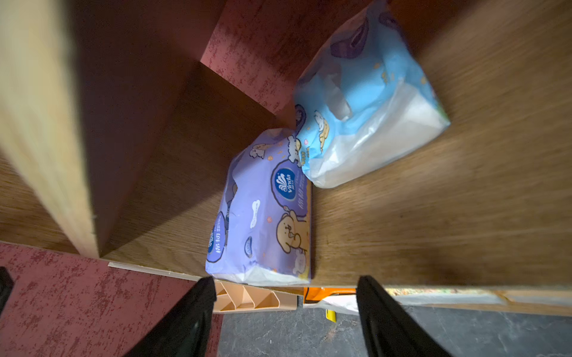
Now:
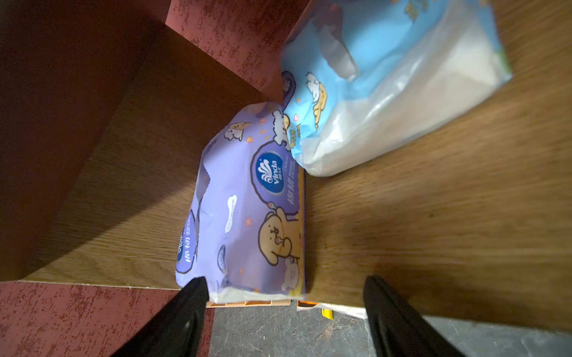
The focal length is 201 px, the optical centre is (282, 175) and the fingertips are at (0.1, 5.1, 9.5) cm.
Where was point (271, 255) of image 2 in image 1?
[285, 245]
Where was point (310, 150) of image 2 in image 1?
[316, 167]
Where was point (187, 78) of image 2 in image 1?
[216, 104]
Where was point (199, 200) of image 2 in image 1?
[228, 204]
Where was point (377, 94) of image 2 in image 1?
[360, 132]
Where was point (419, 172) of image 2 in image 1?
[395, 186]
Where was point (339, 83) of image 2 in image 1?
[336, 122]
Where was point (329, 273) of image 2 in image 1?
[329, 262]
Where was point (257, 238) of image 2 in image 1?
[275, 232]
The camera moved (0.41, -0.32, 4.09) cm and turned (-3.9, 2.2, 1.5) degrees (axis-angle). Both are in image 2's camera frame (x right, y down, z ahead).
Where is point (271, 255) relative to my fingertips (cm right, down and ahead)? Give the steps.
Same point in image 1: (285, 245)
Lens distortion: small
With the camera's turn undone = (285, 245) rotated by (3.9, -2.2, -1.5) degrees = (279, 230)
Disparity in y = 230 - 255 = -25 px
Pixels from centre = 230 - 175 = 55 px
Depth = (focal length * move down - pixels from centre * move ahead) / disparity = (201 * (-0.32) - 55 * 4.09) / (-25) = (-64.32 - 224.95) / (-25) = -289.27 / (-25) = 11.6 cm
Right of the camera: about -0.6 cm
Down from the camera: about 4.3 cm
Offset = (right, down, depth) - fingertips = (-0.6, 4.3, 11.6) - (0.1, 5.1, 9.5) = (-0.7, -0.8, 2.1) cm
Between the fingers? no
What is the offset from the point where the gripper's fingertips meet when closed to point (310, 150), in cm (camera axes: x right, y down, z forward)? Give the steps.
Same point in image 1: (316, 167)
Lens distortion: small
With the camera's turn undone = (316, 167) rotated by (3.9, -2.2, -1.5) degrees = (308, 153)
Disparity in y = 153 - 150 = 3 px, too small to triangulate
Estimated depth: about 11.6 cm
Right of the camera = (x - centre x) * depth / focal length = (310 - 282) * 11.6 / 201 = 1.6 cm
Down from the camera = (y - centre y) * depth / focal length = (150 - 175) * 11.6 / 201 = -1.4 cm
Offset = (right, down, depth) - fingertips = (1.6, -1.4, 11.6) - (0.1, 5.1, 9.5) = (1.5, -6.5, 2.1) cm
Between the fingers? no
